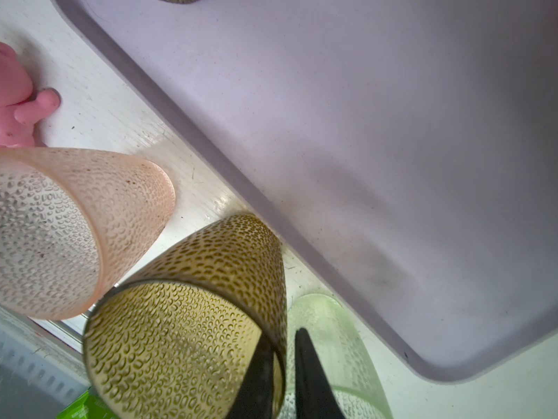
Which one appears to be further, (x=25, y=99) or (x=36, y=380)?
(x=36, y=380)

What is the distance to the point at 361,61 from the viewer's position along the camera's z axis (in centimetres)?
12.9

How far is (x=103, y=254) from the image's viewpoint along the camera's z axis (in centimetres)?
10.1

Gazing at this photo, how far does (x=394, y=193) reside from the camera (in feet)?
0.489

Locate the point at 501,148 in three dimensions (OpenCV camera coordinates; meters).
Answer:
(0.131, -0.034, 0.134)

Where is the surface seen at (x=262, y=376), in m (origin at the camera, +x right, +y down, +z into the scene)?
(-0.005, 0.046, 0.070)

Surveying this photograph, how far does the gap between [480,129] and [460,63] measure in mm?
37

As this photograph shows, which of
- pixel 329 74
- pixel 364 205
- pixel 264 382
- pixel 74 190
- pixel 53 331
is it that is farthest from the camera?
pixel 53 331

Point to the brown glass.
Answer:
(187, 326)

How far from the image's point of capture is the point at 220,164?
151 mm

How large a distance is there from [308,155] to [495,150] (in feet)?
0.360

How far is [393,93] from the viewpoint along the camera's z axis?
13.2 centimetres

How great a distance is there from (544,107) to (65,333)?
1.314 ft

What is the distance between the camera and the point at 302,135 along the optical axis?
144mm

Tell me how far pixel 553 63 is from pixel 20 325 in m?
0.436

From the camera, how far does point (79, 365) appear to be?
0.236 meters

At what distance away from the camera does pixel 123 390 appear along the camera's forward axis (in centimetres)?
9.9

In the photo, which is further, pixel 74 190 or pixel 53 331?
pixel 53 331
